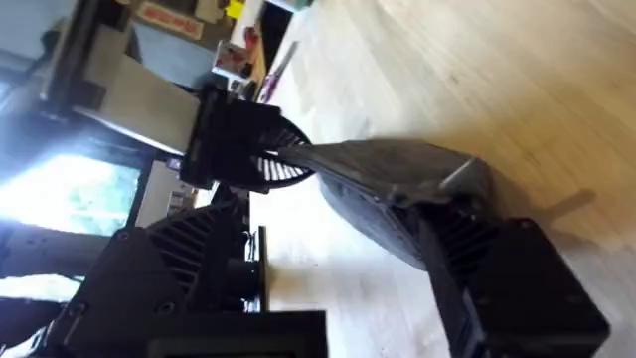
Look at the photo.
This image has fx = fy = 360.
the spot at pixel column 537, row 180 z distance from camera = 22cm
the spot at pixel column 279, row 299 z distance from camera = 54cm
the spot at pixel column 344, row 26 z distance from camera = 55cm
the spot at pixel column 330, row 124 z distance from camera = 51cm
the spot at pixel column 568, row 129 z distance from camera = 20cm
